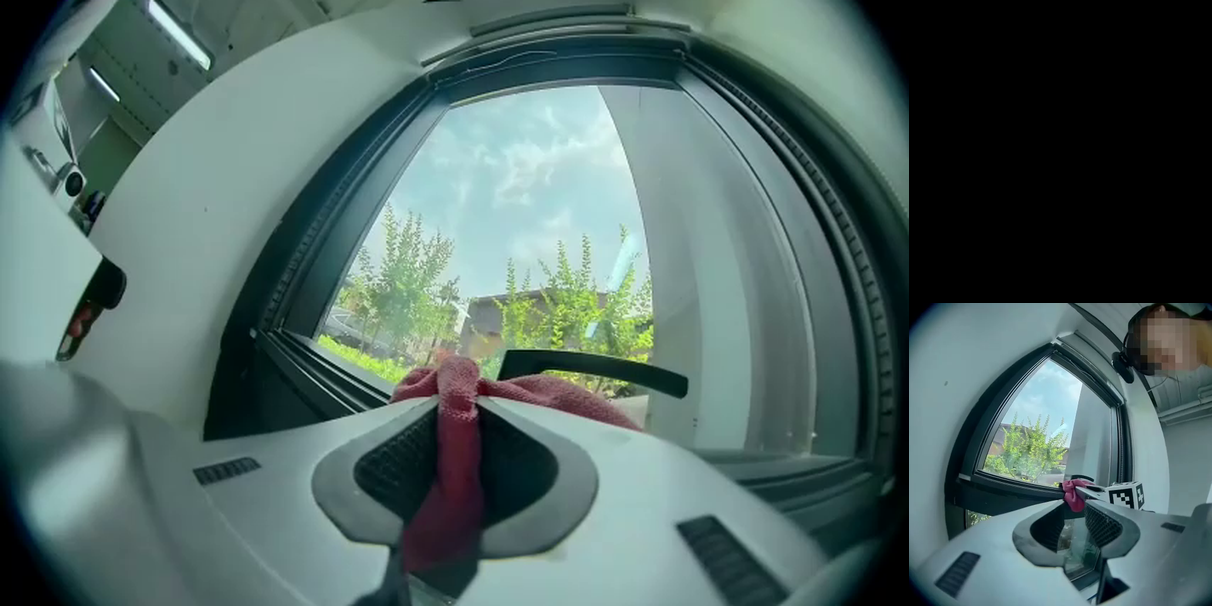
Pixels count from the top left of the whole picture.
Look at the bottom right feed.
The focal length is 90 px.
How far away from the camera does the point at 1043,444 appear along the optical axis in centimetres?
37.1

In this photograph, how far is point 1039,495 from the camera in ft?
0.754

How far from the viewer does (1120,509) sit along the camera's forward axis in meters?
0.060

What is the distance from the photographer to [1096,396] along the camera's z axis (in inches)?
24.37

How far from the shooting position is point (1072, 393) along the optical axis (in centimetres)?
49.3

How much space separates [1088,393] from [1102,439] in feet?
1.182

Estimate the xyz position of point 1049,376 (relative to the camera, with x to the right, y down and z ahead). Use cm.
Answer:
(-7.6, -44.6, 42.1)

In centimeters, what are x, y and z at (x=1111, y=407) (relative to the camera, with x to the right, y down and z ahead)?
(45.3, -44.2, 67.6)

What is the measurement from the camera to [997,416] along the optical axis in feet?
0.757

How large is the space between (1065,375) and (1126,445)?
2.083ft

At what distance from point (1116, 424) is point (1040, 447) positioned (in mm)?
597

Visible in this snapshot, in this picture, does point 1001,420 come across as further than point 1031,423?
No

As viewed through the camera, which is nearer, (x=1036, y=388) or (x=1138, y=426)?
(x=1036, y=388)

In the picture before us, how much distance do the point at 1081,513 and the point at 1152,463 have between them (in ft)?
1.645

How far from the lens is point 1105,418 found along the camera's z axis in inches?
25.81

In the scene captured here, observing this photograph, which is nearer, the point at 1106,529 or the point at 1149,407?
the point at 1106,529

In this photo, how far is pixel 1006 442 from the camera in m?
0.296
